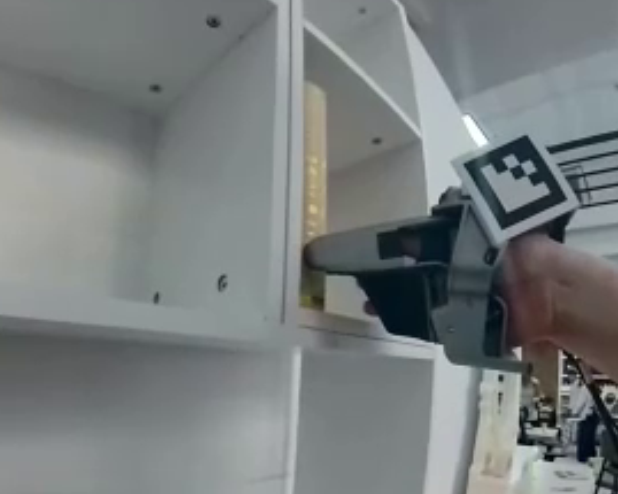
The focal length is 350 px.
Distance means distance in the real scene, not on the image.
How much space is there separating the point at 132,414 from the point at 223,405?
15.0 centimetres

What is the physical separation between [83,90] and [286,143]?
321 millimetres

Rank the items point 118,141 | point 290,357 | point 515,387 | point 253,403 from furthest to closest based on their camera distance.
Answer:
point 515,387 > point 290,357 > point 253,403 > point 118,141

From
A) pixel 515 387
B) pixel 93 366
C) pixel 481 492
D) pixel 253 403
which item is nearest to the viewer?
pixel 93 366

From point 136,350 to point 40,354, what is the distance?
124 millimetres

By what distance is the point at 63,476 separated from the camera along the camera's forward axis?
0.287 metres

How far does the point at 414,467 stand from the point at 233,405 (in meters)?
0.289

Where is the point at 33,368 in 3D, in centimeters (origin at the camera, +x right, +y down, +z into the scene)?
(-31.6, 12.6, 30.4)

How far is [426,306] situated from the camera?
0.282 metres

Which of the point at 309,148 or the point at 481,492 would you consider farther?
the point at 481,492

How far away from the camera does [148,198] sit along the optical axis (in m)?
0.444

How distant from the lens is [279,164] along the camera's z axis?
0.280 meters

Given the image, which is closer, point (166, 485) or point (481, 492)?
point (166, 485)

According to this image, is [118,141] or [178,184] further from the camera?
[118,141]

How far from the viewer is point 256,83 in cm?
32.2

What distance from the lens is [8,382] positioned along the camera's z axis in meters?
0.279

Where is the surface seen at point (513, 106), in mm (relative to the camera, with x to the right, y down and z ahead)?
(3145, -2255, 5169)

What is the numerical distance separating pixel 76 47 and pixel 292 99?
0.877 feet

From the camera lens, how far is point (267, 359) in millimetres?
567

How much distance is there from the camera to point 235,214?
0.966 ft

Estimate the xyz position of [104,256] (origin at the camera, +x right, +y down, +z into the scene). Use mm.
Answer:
(-249, 2, 384)

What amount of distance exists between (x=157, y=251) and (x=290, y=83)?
234mm

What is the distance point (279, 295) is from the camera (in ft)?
0.827
